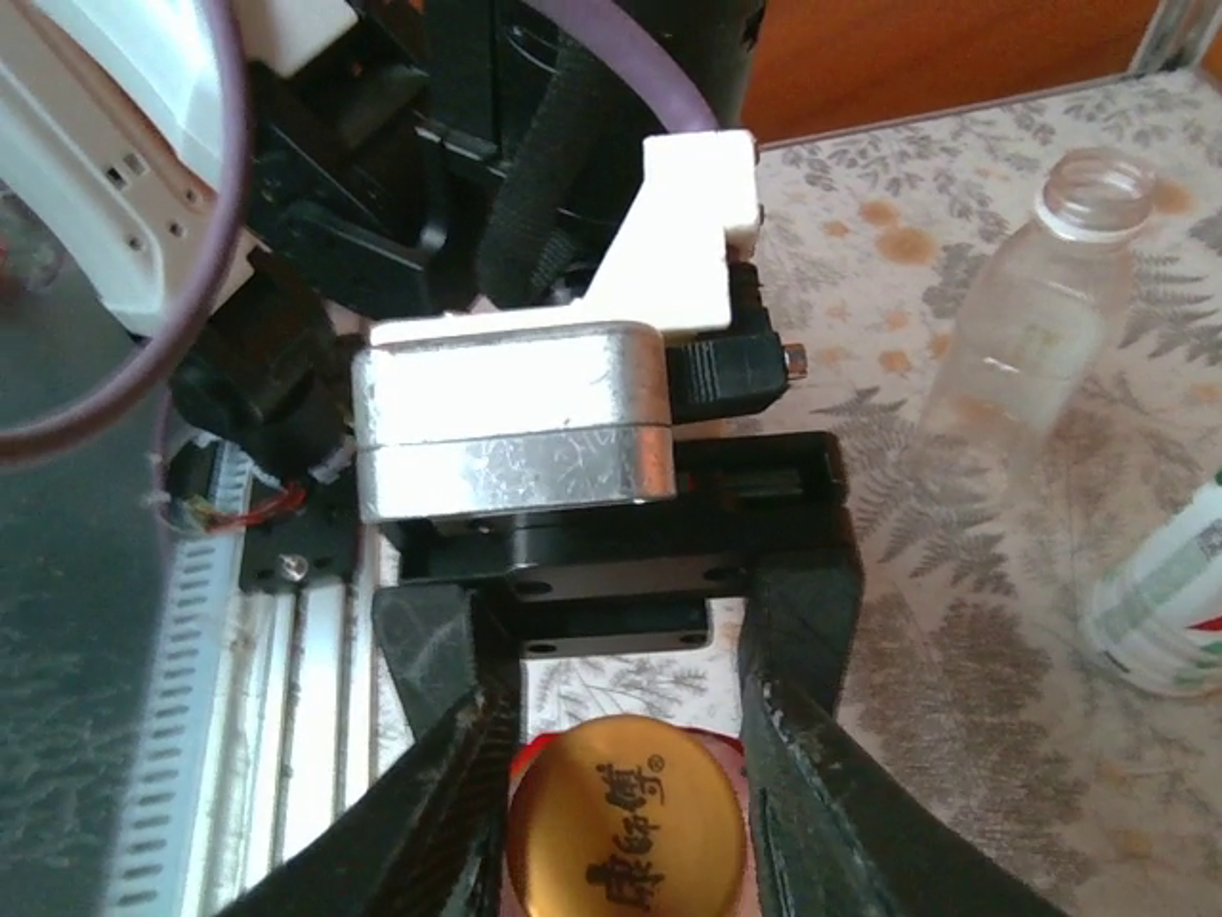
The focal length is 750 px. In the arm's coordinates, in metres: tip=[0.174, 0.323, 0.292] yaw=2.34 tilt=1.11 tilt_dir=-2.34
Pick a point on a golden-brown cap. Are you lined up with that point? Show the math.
Golden-brown cap: pixel (625, 816)
Going straight down, the gripper lands at: (629, 714)
Offset right in the picture ≈ 0.000 m
Offset up in the picture ≈ -0.013 m
Picture right, in the arm's axes = (cos(yaw), sin(yaw)) = (cos(2.34), sin(2.34)) = (-0.696, 0.718)
Picture up, in the arm's axes = (-sin(yaw), cos(yaw)) = (-0.718, -0.696)
Move = offset right * picture right + offset up * picture up = 0.000 * (-0.696, 0.718) + (-0.013) * (-0.718, -0.696) = (0.009, 0.009) m
Target = tip + move = (0.174, 0.323) + (0.009, 0.009) = (0.183, 0.332) m
Distance to move = sqrt(0.009^2 + 0.009^2) = 0.013 m
Lined up (within 0.02 m)? 0.013 < 0.02, so yes
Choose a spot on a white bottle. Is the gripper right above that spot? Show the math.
White bottle: pixel (1152, 619)
Going straight down, the gripper lands at: (629, 714)
Offset right in the picture ≈ 0.215 m
Offset up in the picture ≈ 0.105 m
Picture right, in the arm's axes = (cos(yaw), sin(yaw)) = (cos(2.34), sin(2.34)) = (-0.696, 0.718)
Picture up, in the arm's axes = (-sin(yaw), cos(yaw)) = (-0.718, -0.696)
Move = offset right * picture right + offset up * picture up = 0.215 * (-0.696, 0.718) + 0.105 * (-0.718, -0.696) = (-0.225, 0.081) m
Target = tip + move = (0.174, 0.323) + (-0.225, 0.081) = (-0.051, 0.404) m
Distance to move = sqrt((-0.225)^2 + 0.081^2) = 0.239 m
Lined up (within 0.02 m)? 0.239 >= 0.02, so no
